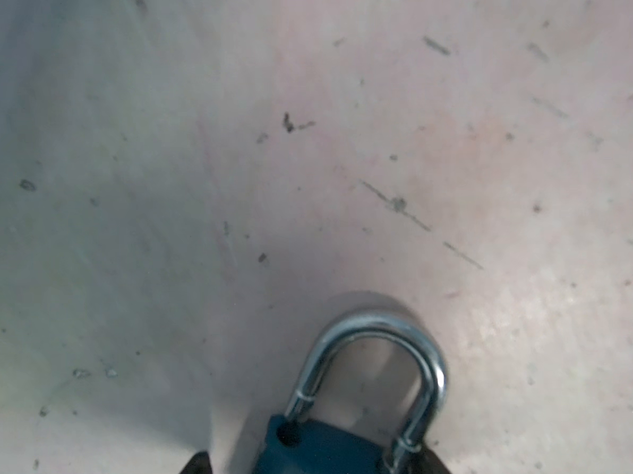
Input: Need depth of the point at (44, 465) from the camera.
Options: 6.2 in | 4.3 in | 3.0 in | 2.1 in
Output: 4.3 in
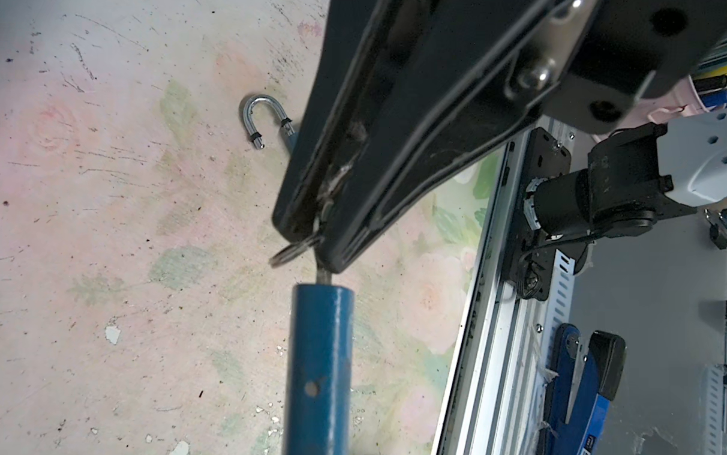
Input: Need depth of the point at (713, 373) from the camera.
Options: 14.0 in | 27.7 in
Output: 27.7 in
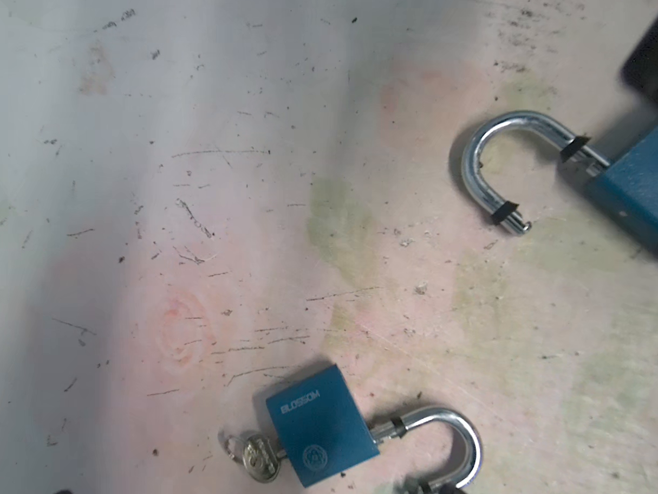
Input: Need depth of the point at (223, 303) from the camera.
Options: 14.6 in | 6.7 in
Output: 6.7 in
